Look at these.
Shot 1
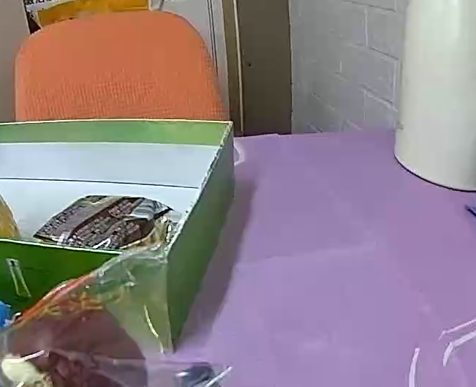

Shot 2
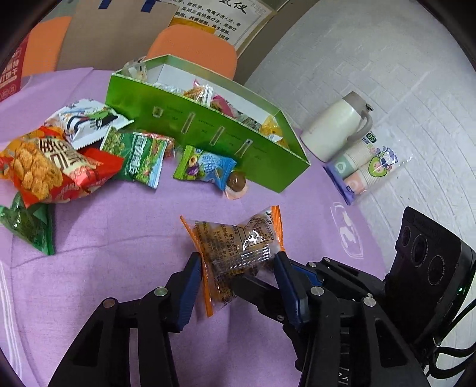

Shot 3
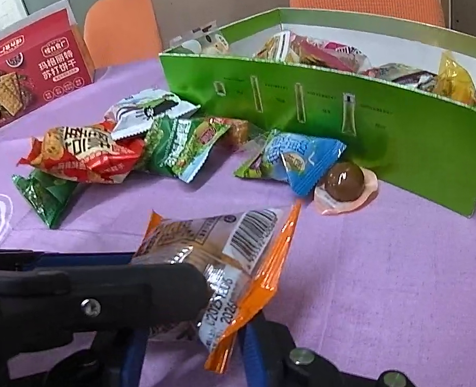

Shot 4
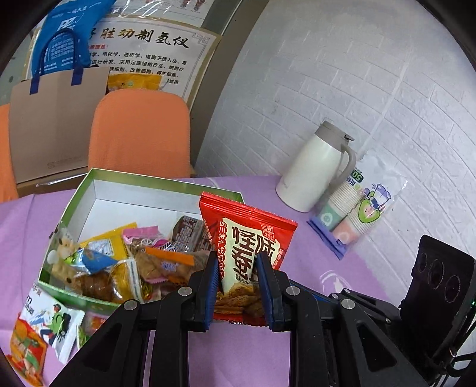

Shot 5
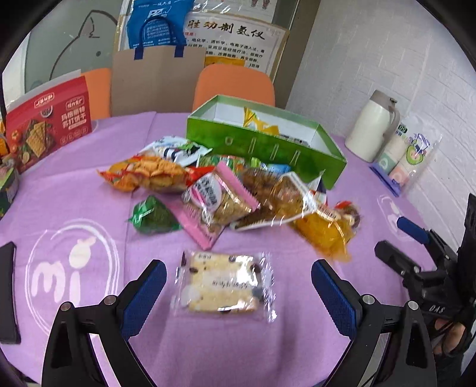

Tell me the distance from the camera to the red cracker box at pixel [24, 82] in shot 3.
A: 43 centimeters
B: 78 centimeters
A
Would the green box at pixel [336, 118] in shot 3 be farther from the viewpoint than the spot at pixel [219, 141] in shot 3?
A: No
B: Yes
A
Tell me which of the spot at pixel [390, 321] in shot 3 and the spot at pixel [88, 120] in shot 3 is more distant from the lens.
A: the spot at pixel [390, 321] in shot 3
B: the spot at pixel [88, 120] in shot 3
B
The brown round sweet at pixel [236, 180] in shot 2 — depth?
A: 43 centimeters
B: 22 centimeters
B
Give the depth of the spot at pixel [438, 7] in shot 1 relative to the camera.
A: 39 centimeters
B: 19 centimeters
A
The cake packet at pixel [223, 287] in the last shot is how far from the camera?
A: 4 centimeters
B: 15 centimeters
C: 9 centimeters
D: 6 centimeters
B
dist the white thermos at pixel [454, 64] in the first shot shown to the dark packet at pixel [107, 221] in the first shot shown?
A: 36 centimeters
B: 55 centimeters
A
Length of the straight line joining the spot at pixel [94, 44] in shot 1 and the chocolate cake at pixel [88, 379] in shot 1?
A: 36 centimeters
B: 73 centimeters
B
